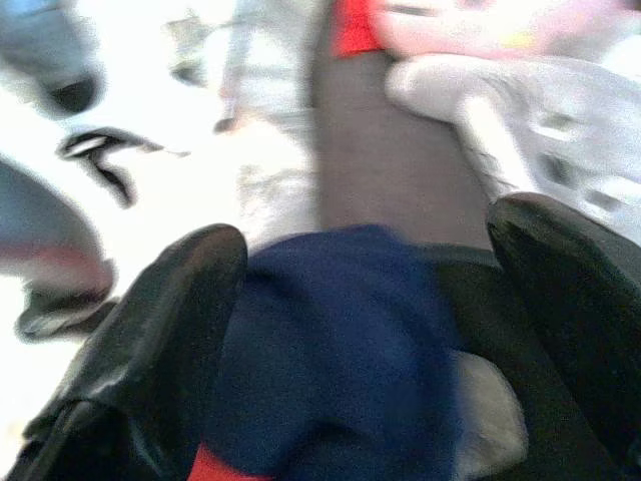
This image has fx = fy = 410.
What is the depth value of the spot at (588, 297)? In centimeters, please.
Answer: Roughly 6.9cm from the viewpoint.
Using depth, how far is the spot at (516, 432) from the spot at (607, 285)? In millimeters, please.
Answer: Approximately 244mm.
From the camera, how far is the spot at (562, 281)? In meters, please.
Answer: 0.077m from the camera.
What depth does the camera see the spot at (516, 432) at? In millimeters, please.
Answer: Close to 262mm.
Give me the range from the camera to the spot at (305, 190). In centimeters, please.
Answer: It's about 107.3cm away.
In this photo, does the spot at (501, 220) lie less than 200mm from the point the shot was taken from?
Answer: yes
